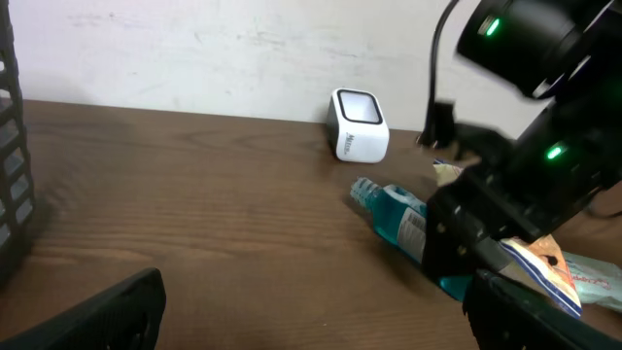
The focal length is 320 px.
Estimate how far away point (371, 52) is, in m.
0.590
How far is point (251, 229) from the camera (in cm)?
35.5
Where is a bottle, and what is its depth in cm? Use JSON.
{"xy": [396, 208], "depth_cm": 34.5}
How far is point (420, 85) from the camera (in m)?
0.650
